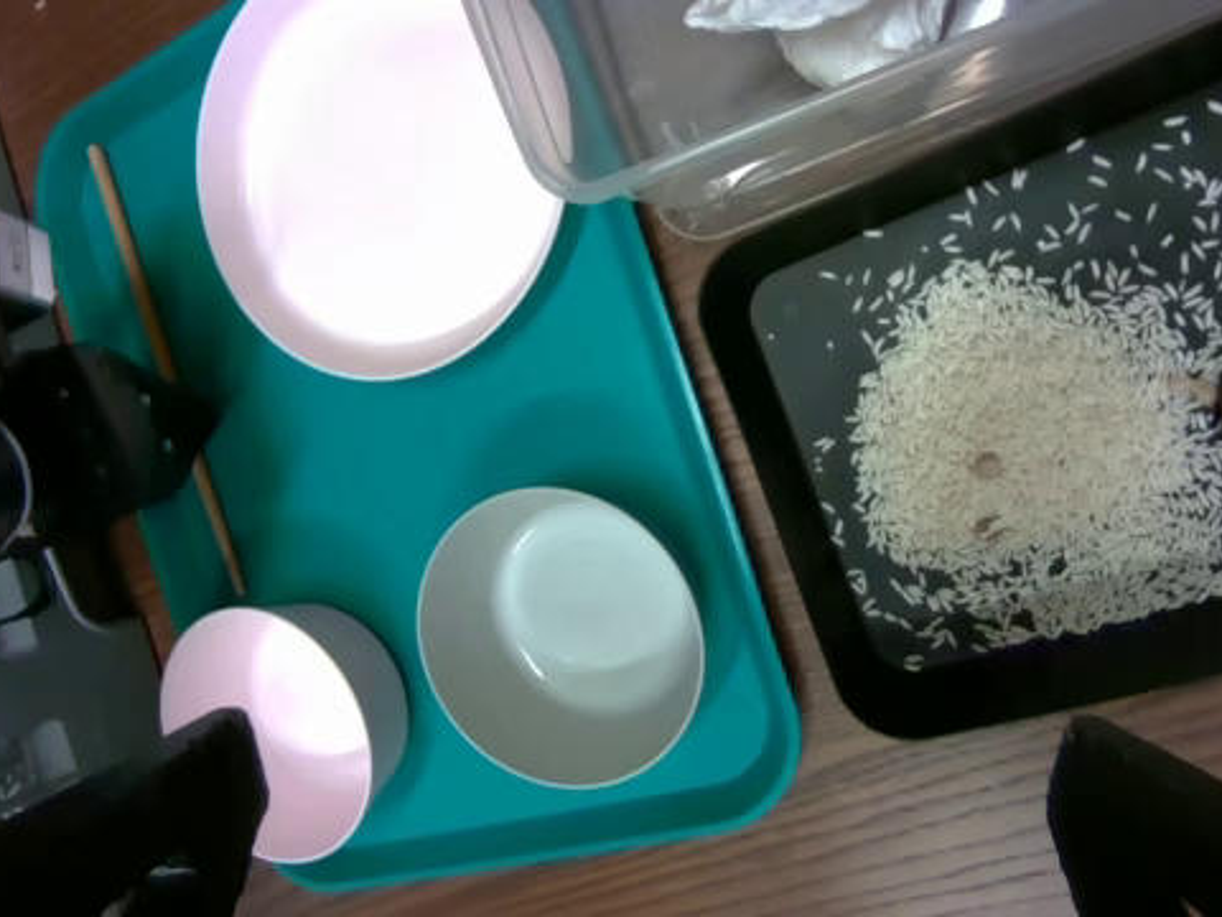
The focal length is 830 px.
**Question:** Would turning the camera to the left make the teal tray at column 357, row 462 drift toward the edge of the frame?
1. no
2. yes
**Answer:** 1

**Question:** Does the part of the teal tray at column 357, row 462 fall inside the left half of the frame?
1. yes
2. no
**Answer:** 1

